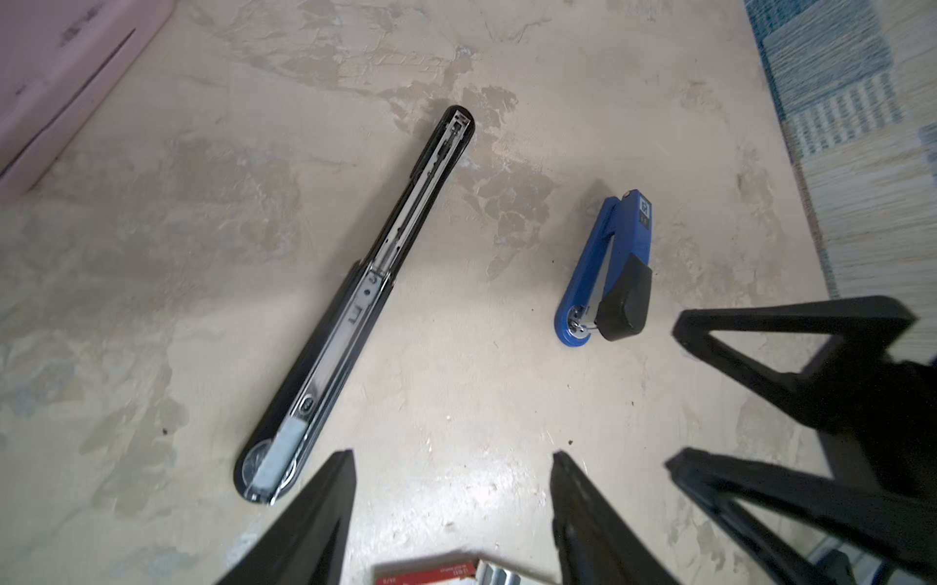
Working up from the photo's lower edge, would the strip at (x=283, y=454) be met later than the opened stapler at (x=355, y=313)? no
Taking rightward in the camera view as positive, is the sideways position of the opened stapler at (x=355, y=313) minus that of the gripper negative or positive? negative
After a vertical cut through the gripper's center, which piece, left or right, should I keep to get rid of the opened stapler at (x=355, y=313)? right
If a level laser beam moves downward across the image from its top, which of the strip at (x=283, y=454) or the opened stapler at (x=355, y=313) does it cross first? the opened stapler
